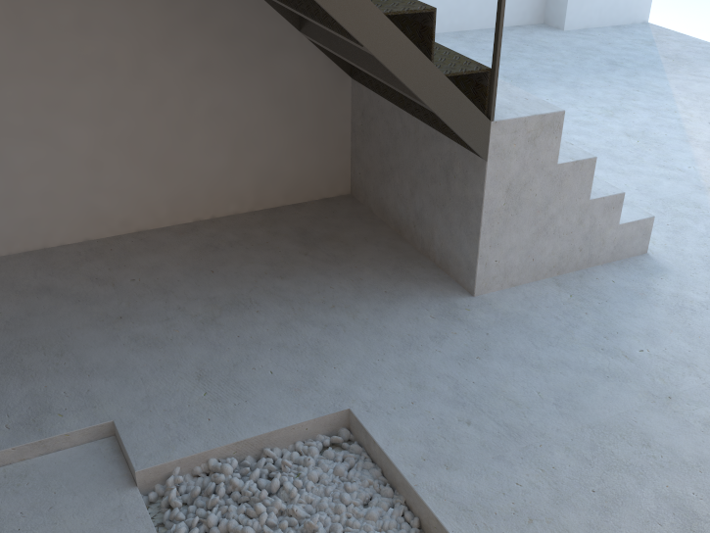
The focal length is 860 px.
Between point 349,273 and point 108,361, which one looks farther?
point 349,273

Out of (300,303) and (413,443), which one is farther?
(300,303)

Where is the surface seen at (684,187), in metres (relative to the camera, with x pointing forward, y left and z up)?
(4.55, -1.75, 0.42)

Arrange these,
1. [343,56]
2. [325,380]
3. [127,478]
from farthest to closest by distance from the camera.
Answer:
1. [343,56]
2. [325,380]
3. [127,478]

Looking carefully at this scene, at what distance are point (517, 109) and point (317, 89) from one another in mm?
1136

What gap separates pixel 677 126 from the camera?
5419mm

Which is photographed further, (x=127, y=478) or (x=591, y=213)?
(x=591, y=213)

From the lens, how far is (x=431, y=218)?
12.1 ft

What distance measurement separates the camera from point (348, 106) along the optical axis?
419cm

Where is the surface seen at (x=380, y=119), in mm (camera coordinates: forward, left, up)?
(3944, -116, 657)

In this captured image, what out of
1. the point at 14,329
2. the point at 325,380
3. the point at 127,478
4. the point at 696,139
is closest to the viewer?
the point at 127,478

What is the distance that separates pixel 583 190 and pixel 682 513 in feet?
4.95

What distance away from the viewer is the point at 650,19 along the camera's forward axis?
38.0 ft

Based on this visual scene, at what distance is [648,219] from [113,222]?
2.36m

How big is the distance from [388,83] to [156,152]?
1169 mm

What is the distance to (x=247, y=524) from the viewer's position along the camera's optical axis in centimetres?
244

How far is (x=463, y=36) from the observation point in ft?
24.0

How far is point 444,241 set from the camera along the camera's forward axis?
3635 mm

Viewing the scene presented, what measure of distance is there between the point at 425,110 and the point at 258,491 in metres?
1.73

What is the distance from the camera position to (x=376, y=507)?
2537 mm

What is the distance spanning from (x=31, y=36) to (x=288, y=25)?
1051mm

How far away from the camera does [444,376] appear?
3002 mm

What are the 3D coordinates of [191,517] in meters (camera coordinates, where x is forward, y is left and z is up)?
(2.50, 0.48, -0.73)
